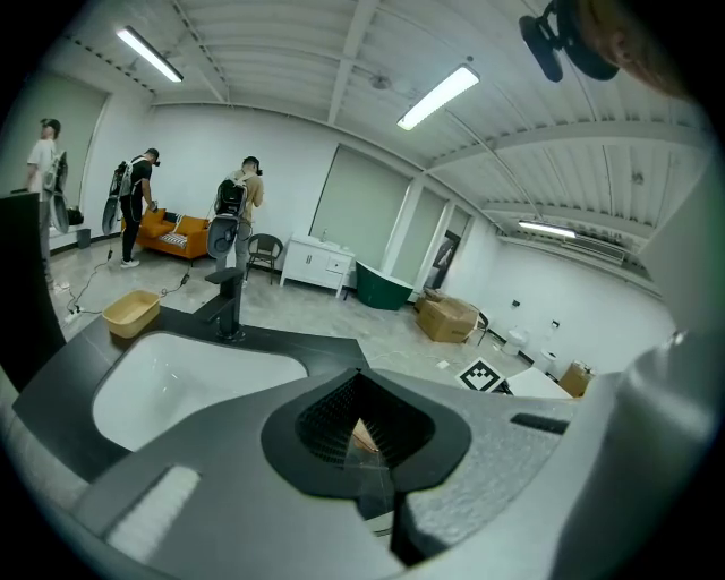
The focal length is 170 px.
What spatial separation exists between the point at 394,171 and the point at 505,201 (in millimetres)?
2518

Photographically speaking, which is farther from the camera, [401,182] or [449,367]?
[401,182]

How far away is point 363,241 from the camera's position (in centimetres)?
333.4

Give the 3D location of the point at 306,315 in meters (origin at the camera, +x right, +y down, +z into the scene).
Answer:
(-0.667, 0.379, 2.070)

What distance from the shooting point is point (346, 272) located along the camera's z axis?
9.261ft

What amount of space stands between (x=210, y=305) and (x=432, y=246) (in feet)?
13.354

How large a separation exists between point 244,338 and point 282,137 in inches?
134.14

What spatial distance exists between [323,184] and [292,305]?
2.169 m

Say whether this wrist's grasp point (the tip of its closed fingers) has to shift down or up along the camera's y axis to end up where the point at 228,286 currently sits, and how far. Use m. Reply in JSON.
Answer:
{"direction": "up", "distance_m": 0.052}

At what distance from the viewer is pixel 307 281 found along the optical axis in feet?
8.838

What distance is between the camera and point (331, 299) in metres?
2.791

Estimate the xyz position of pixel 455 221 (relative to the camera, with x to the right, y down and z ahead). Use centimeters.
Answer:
(237.5, -157.9, 374.0)

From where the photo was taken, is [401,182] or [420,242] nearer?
[401,182]

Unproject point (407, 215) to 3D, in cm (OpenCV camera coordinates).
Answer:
(97.9, -143.4, 329.7)

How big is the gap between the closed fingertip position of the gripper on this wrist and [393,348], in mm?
2091

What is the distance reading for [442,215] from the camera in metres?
3.537

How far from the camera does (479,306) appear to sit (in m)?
4.562

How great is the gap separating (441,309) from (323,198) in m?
2.807

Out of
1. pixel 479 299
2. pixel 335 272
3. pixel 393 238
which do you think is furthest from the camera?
pixel 479 299

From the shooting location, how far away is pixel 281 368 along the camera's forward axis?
1.292ft

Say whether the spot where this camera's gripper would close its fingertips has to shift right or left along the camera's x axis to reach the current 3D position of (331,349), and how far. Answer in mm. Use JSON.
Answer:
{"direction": "left", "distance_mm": 97}

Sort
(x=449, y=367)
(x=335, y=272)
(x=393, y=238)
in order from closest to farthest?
(x=449, y=367), (x=335, y=272), (x=393, y=238)

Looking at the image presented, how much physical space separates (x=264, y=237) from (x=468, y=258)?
185.84 inches

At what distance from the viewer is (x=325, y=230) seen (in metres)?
2.939

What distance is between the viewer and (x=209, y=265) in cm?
225.0

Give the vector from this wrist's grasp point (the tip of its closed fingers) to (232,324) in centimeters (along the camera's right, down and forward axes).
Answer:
(-34.3, 5.1, 27.5)

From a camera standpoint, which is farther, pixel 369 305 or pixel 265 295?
pixel 369 305
